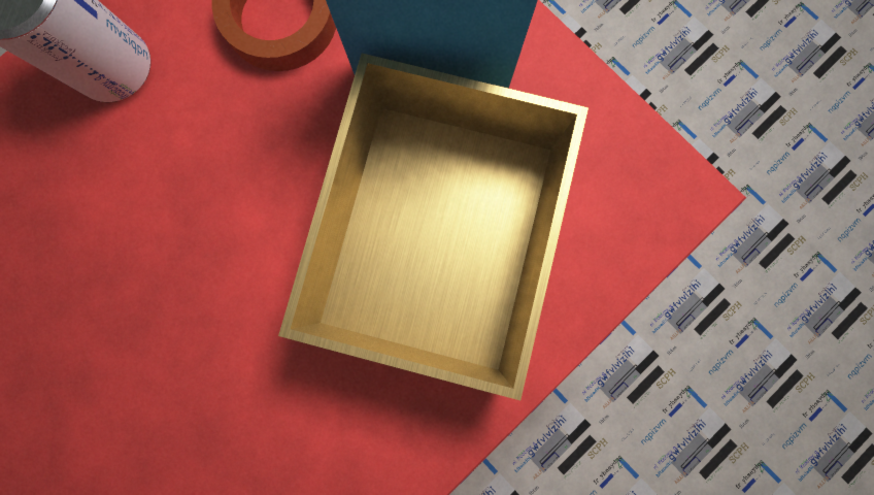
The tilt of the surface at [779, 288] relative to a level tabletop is 0°.
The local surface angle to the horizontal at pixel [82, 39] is 90°.
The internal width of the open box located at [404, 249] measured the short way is 15.9 cm.
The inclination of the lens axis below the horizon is 84°.
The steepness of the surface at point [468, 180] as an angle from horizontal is 0°.
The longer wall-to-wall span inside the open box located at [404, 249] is 20.1 cm.
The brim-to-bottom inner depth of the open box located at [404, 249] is 7.9 cm.
